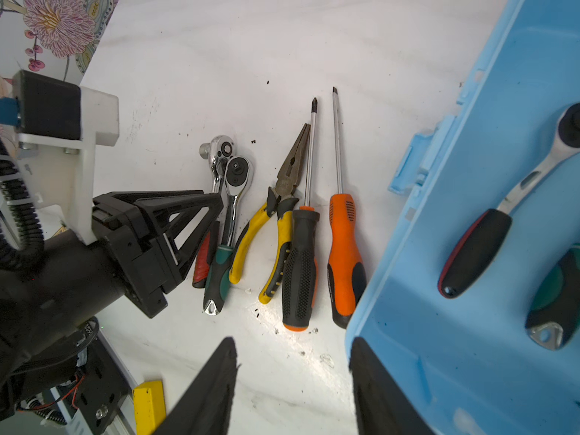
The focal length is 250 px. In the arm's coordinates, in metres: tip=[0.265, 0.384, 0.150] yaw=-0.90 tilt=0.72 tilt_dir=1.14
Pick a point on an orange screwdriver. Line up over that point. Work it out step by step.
Orange screwdriver: at (346, 270)
Spot straight below the gripper: (338, 303)
Error right in the picture ~ 0.006 m
Error up in the picture ~ 0.023 m
Picture right, in the arm's axes = (cos(yaw), sin(yaw)) = (cos(-0.90), sin(-0.90)) = (0.622, -0.783)
Picture up, in the arm's axes = (-sin(yaw), cos(yaw)) = (0.783, 0.622)
Move = error right * picture right + error up * picture up = 0.006 * (0.622, -0.783) + 0.023 * (0.783, 0.622) = (0.022, 0.010) m
Target = tip + move = (0.265, 0.384) + (0.022, 0.010) = (0.287, 0.394) m
Length of the move = sqrt(0.022**2 + 0.010**2) = 0.024 m
Already lined up (within 0.02 m)? 0.024 >= 0.02, so no
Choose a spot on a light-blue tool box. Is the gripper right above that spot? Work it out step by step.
Light-blue tool box: at (567, 51)
Spot straight below the gripper: (338, 303)
Error right in the picture ~ 0.166 m
Error up in the picture ~ 0.168 m
Picture right, in the arm's axes = (cos(yaw), sin(yaw)) = (cos(-0.90), sin(-0.90)) = (0.622, -0.783)
Picture up, in the arm's axes = (-sin(yaw), cos(yaw)) = (0.783, 0.622)
Move = error right * picture right + error up * picture up = 0.166 * (0.622, -0.783) + 0.168 * (0.783, 0.622) = (0.235, -0.025) m
Target = tip + move = (0.265, 0.384) + (0.235, -0.025) = (0.500, 0.359) m
Length of the move = sqrt(0.235**2 + (-0.025)**2) = 0.236 m
Lined up (within 0.02 m)? 0.236 >= 0.02, so no
